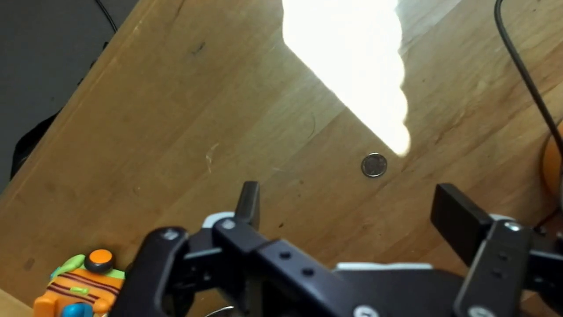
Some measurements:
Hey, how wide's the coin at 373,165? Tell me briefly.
The real width of the coin at 373,165 is roughly 25 mm.
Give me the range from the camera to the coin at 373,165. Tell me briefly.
The camera is separated from the coin at 373,165 by 309 mm.
